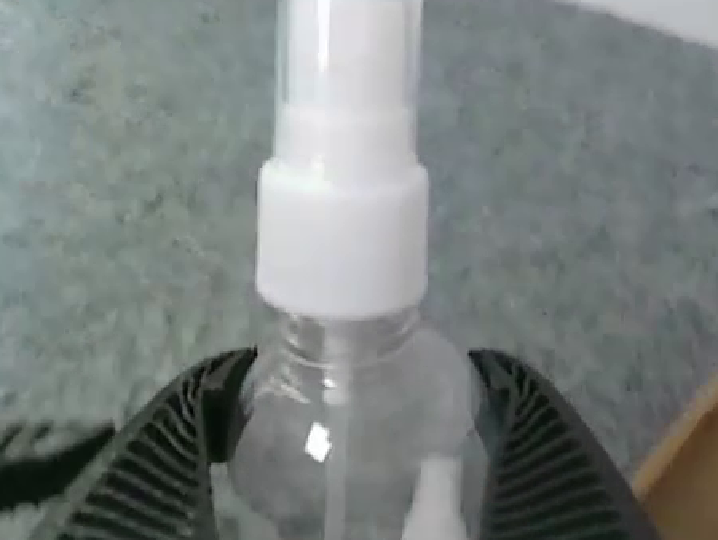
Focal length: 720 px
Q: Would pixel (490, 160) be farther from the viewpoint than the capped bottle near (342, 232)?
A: Yes
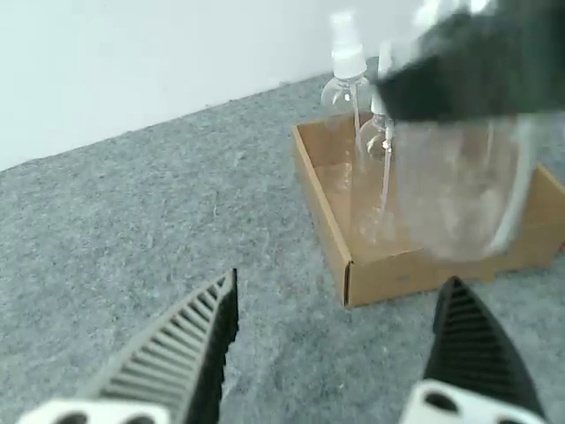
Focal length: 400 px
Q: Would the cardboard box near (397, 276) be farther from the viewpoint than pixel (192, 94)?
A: No
